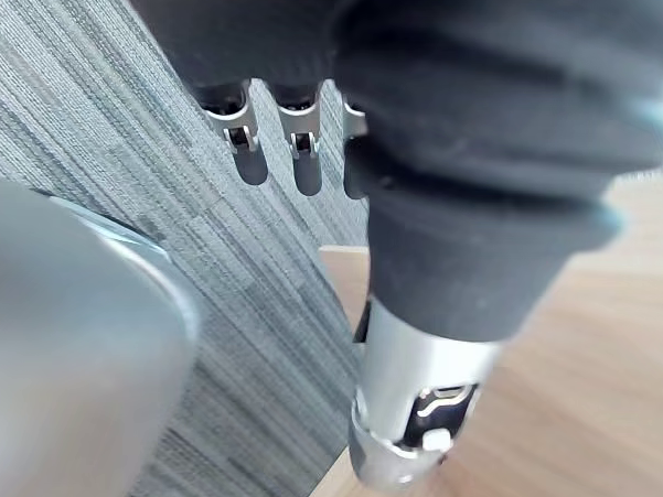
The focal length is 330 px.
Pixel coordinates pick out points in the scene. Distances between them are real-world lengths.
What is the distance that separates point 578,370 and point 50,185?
0.666m

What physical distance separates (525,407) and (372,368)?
0.419 m

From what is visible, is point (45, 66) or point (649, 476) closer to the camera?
point (649, 476)

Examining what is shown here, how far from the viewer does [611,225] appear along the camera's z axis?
48mm

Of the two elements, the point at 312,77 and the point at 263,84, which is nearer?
the point at 312,77

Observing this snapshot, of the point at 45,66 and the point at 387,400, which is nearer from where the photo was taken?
the point at 387,400

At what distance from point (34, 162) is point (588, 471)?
2.543 feet

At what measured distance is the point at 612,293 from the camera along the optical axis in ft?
0.816

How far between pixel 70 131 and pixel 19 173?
8.3 centimetres

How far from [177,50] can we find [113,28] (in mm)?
585

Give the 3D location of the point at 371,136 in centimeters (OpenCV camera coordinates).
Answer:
(0.7, -1.8, 5.5)

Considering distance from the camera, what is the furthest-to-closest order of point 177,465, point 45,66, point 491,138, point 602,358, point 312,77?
point 177,465 → point 45,66 → point 602,358 → point 312,77 → point 491,138

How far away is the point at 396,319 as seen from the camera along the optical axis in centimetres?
6.2

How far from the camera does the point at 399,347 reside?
63mm

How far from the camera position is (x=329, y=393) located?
2.373ft

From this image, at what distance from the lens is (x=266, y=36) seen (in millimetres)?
58

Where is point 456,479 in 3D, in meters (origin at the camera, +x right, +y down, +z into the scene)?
(0.251, 0.466, 0.659)

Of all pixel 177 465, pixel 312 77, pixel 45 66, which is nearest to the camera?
pixel 312 77

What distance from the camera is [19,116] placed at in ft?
1.477

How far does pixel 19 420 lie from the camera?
156mm

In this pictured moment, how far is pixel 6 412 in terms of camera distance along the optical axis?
152 mm

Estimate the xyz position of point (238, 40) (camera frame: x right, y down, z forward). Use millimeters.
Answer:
(-17, -37, 62)

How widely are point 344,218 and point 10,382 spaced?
0.614 metres
